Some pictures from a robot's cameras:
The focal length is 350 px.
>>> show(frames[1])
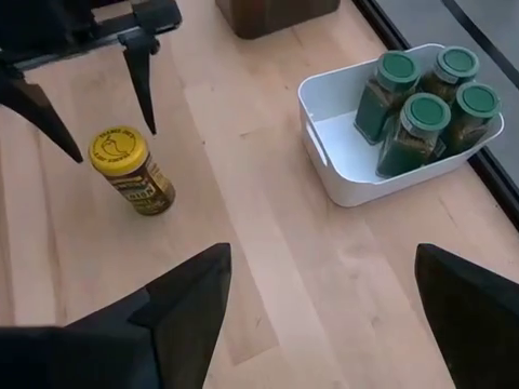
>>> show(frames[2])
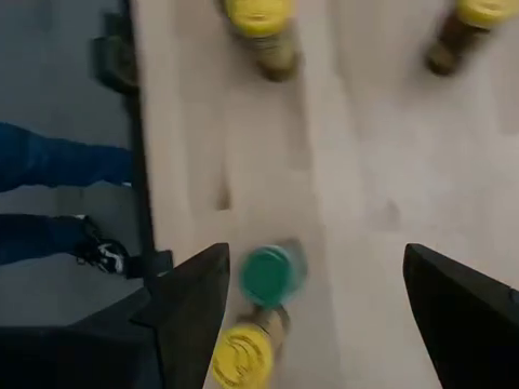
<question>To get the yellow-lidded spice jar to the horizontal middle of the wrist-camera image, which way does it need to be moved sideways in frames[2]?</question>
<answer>left</answer>
